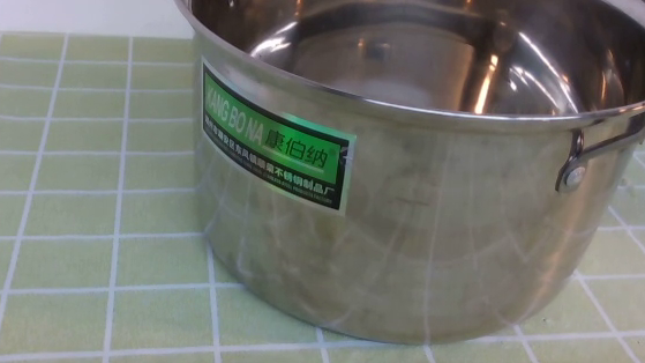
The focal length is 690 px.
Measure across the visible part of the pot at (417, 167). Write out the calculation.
Actual size ~ 19.6 cm
Opposite edges: (195, 150), (632, 150)
Size in the image = 632 - 195 = 437 px
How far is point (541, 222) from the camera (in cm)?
29.3
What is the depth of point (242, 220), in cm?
33.0
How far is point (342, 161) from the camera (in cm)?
27.2
